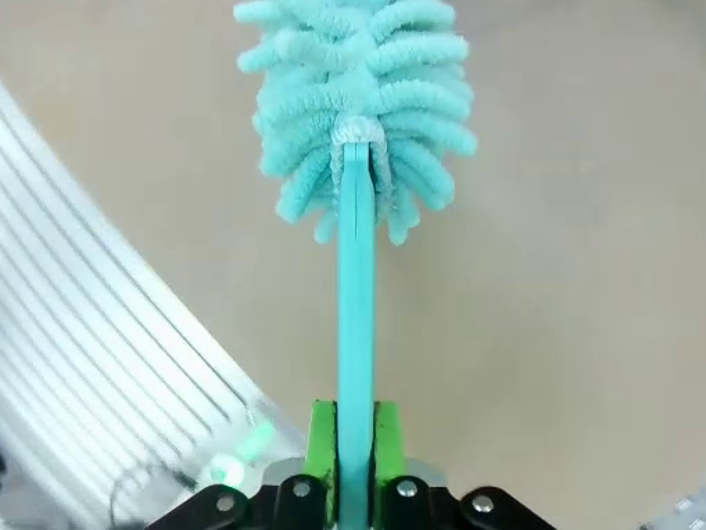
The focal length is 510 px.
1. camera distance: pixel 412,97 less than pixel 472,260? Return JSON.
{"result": true}
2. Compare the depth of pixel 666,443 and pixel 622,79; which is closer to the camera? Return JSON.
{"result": "pixel 622,79"}
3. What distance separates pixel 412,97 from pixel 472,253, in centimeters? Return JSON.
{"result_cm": 21.1}
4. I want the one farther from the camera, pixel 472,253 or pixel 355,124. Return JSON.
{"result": "pixel 472,253"}
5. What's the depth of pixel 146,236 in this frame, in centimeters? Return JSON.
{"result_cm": 36.2}
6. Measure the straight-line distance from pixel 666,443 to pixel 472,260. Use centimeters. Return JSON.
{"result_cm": 22.3}
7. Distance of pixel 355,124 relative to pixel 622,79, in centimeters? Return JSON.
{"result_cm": 24.8}
